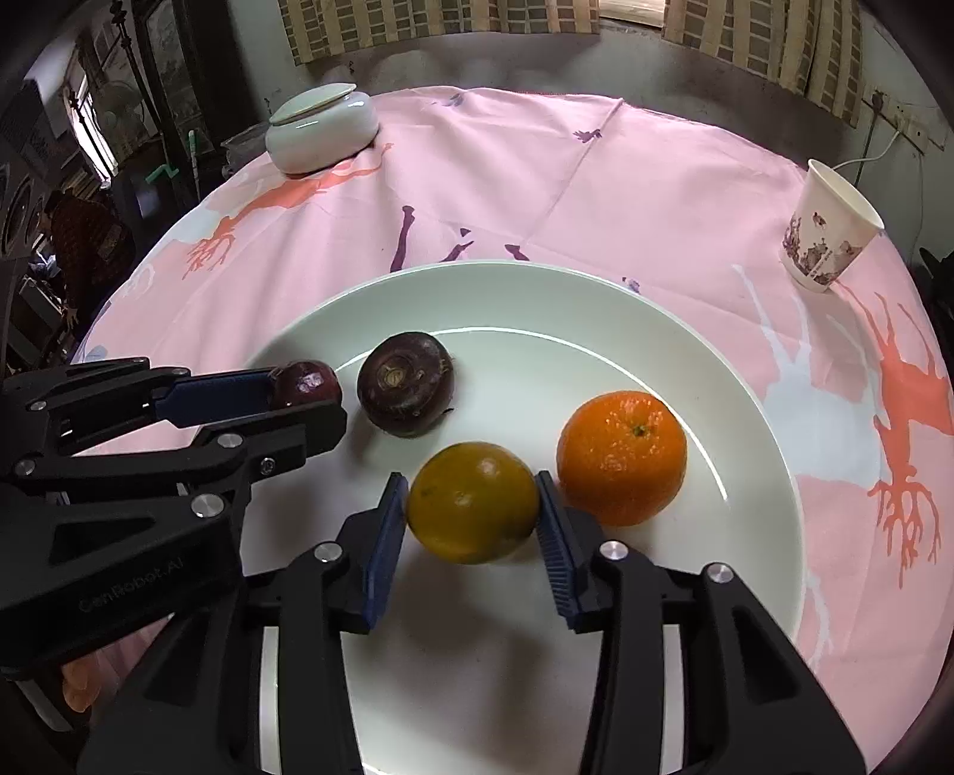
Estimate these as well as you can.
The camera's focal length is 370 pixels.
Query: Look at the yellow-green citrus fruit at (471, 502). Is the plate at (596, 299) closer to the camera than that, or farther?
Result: farther
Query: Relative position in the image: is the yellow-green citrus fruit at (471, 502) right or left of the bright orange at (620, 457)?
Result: left
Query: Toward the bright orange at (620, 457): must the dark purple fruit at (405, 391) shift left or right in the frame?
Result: right
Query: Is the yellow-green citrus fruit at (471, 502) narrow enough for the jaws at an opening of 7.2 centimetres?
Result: yes
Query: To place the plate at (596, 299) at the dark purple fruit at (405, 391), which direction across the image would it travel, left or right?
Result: left
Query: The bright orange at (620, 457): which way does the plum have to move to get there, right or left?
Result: right
